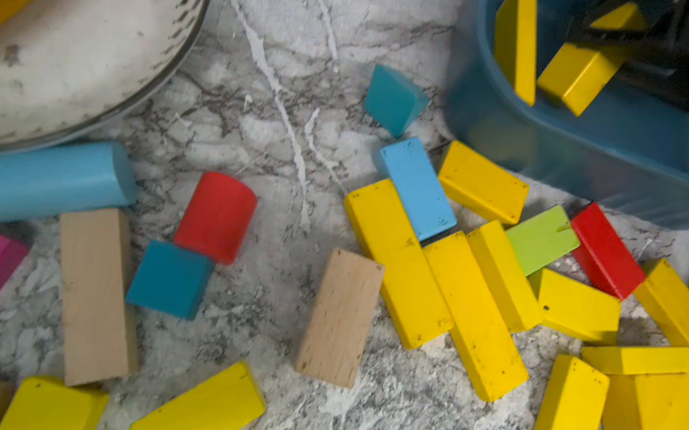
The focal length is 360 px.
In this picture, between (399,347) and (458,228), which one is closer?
(399,347)

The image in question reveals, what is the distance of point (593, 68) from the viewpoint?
0.242m

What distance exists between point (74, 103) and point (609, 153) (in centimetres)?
27.5

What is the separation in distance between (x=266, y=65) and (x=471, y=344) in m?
0.196

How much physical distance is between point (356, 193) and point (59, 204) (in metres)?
0.138

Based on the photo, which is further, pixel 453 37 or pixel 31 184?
pixel 453 37

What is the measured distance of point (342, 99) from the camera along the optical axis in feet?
0.784

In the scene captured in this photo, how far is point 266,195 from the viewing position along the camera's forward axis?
0.211 meters

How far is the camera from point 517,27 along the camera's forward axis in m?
0.243

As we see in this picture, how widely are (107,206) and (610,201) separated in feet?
0.979

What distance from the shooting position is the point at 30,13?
0.210 meters

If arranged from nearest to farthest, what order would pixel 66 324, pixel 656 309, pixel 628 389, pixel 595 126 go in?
pixel 66 324
pixel 628 389
pixel 656 309
pixel 595 126

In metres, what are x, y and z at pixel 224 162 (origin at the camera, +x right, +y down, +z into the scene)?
(-0.066, -0.026, 0.213)

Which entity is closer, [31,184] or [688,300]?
[31,184]

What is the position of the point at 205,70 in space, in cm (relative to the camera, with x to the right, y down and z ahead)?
(-7.9, -7.6, 22.7)

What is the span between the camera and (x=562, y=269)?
232mm

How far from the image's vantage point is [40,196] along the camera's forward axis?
169 millimetres

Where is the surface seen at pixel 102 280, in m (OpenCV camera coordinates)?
(-0.110, 0.029, 0.171)

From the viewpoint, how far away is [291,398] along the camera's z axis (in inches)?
7.09

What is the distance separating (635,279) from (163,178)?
0.293 metres

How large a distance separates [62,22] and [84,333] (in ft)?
0.499

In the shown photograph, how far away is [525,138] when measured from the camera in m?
0.205

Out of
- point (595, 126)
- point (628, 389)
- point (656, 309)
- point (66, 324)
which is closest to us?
point (66, 324)
